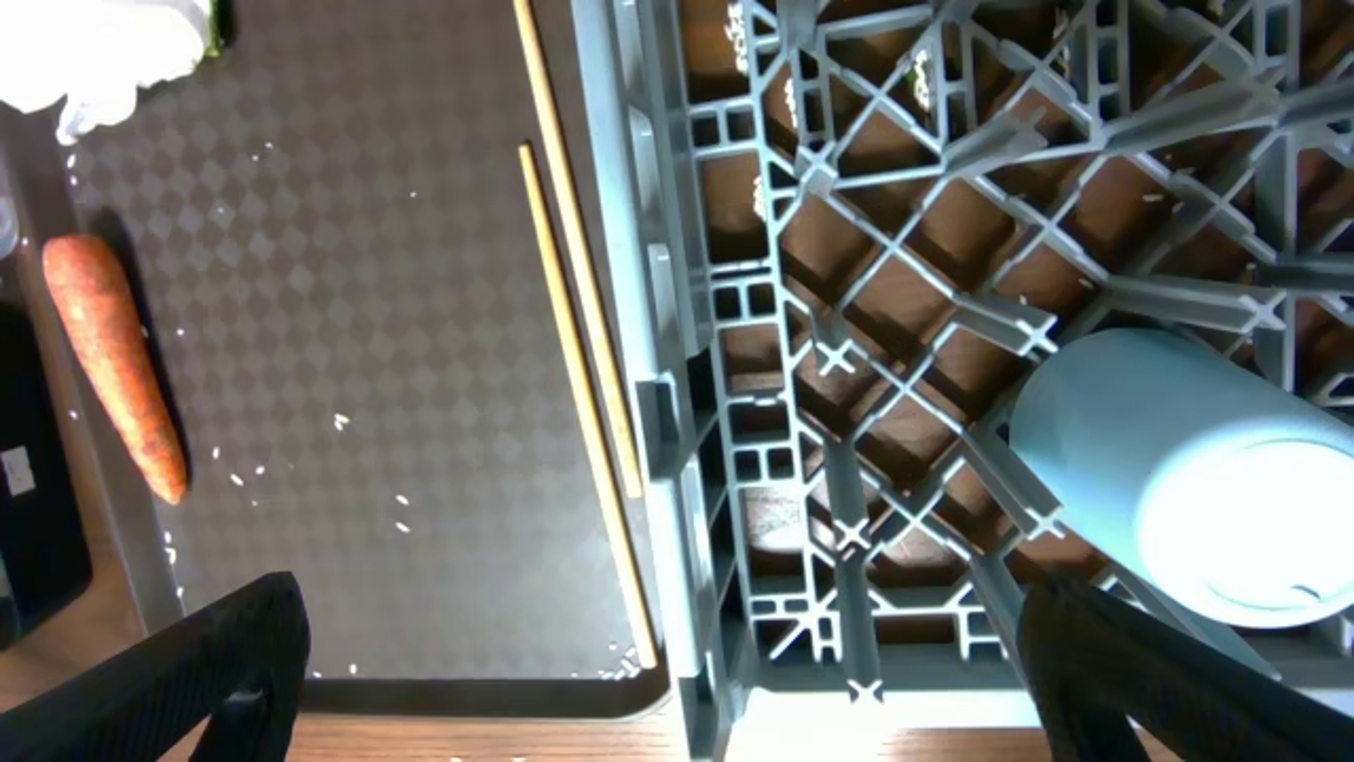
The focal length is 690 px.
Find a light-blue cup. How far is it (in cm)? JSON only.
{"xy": [1206, 498], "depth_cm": 16.7}
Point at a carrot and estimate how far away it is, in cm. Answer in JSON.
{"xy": [117, 350], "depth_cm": 32.2}
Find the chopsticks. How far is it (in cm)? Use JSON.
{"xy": [565, 322], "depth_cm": 29.6}
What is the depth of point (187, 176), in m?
0.319
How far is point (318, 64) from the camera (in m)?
0.296
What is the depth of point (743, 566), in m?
0.291
